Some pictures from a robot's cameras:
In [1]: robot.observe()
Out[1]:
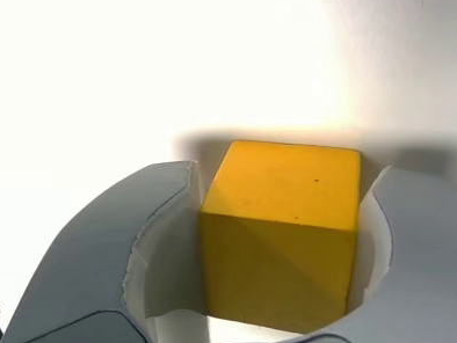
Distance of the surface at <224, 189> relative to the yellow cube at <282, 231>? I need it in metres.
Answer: 0.020 metres
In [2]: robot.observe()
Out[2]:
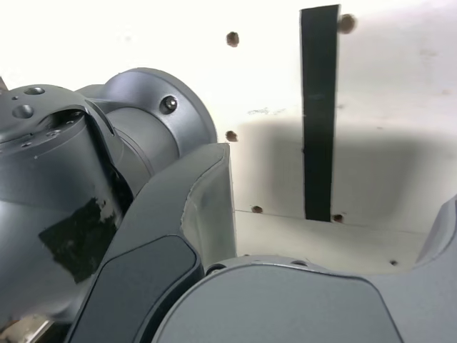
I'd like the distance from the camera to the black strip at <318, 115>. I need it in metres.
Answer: 0.178 metres
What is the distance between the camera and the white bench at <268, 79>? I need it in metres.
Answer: 0.176 metres
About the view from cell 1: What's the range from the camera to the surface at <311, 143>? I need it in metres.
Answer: 0.141 metres
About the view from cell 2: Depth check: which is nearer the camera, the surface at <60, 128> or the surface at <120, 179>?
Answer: the surface at <60, 128>
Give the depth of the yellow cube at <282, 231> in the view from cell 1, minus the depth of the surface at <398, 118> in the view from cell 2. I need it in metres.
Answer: -0.055 metres
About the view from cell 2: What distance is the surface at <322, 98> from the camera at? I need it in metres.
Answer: 0.171 metres
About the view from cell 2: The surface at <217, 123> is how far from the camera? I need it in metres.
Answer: 0.207 metres
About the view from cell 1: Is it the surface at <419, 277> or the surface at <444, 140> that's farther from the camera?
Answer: the surface at <444, 140>
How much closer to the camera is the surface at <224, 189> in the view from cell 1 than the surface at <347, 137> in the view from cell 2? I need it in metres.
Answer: 0.060 metres
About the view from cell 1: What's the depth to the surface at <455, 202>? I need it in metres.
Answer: 0.091 metres
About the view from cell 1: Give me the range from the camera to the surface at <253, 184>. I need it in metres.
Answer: 0.120 metres
